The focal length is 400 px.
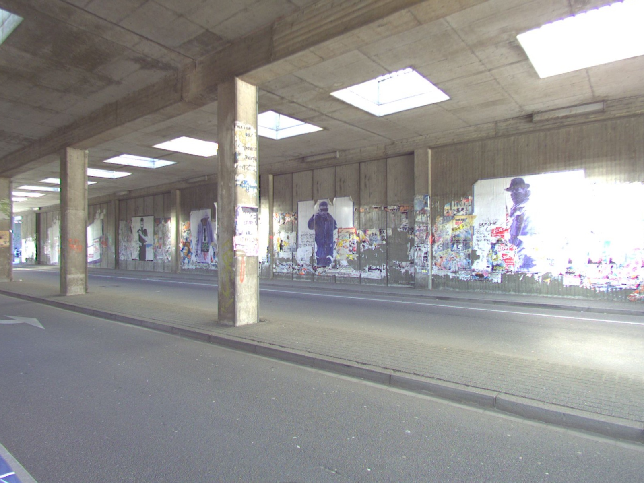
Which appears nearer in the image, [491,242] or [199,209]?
[491,242]

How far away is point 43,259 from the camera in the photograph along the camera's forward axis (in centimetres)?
3394

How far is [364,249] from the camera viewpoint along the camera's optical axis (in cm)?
1479

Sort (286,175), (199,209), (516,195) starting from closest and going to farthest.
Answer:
1. (516,195)
2. (286,175)
3. (199,209)

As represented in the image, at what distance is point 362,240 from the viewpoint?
1484 centimetres

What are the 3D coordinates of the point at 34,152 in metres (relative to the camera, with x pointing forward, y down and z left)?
(12.25, -2.77, 9.24)

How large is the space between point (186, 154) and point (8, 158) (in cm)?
645

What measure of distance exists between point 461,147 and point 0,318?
1285cm

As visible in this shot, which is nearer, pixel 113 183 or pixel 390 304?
pixel 390 304

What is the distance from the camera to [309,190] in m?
16.3

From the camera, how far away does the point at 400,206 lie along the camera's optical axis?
1394cm

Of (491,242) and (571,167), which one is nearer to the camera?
(571,167)

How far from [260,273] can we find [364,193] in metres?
8.37

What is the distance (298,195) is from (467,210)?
6821 mm

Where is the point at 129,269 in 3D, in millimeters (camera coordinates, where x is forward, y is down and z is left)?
(24924, 1716, 12325)

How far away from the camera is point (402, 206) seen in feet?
45.5

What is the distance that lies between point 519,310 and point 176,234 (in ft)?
57.0

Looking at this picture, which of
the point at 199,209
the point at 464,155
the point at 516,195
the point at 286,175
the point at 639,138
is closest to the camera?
the point at 639,138

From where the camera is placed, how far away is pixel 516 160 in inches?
466

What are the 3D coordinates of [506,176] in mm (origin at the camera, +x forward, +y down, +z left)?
(12012, -1836, -5295)

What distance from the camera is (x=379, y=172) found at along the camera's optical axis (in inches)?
569

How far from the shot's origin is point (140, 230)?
24204 millimetres

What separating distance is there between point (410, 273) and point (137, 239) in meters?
18.0
